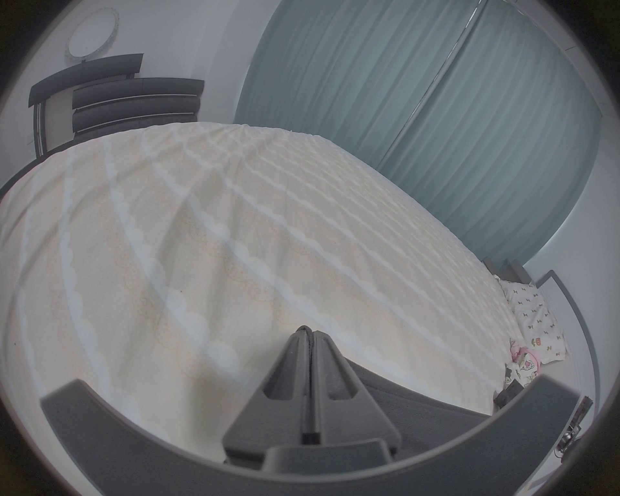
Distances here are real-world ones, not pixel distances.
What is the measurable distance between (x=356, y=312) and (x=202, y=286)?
15.1 cm

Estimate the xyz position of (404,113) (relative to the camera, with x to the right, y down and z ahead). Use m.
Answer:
(0.697, -0.992, 0.921)

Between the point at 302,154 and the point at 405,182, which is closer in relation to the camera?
the point at 302,154

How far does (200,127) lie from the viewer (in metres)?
0.321

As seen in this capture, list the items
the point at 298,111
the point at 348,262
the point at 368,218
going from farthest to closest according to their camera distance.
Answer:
the point at 298,111, the point at 368,218, the point at 348,262

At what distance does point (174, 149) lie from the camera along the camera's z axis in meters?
0.230

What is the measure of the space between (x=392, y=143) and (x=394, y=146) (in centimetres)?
3.8

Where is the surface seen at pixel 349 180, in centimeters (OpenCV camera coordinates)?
(12.7, -21.5, 50.1)

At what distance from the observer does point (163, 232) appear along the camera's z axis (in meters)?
0.127

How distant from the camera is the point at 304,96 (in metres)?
1.176

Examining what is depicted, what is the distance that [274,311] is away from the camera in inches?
5.32

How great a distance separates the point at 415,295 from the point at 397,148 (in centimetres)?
128.9

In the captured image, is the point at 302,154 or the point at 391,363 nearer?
the point at 391,363

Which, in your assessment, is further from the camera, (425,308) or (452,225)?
(452,225)

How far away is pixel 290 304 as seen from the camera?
0.146 m

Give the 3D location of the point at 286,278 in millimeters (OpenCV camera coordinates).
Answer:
(-23, 30, 163)

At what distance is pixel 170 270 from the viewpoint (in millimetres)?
114

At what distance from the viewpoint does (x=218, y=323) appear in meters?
0.109

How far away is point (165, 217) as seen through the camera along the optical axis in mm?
141

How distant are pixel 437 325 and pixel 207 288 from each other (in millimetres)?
314

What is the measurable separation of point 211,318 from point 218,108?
224.1 centimetres

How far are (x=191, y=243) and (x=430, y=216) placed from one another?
1.060 metres

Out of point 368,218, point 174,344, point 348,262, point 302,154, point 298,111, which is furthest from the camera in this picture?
point 298,111
